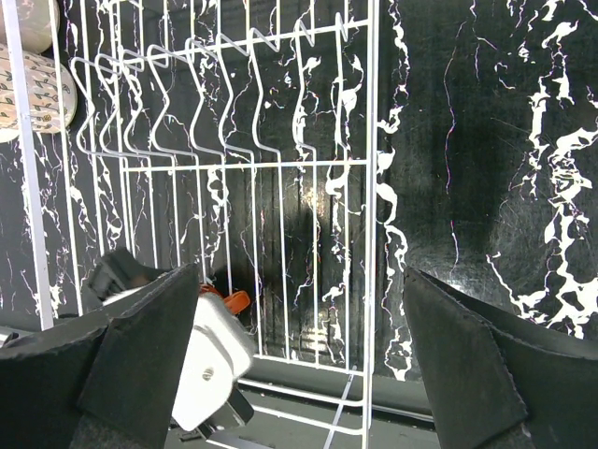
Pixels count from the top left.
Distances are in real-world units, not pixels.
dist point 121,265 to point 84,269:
31 cm
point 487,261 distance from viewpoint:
29 cm
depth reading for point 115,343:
8 cm
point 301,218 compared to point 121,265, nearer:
Point 121,265
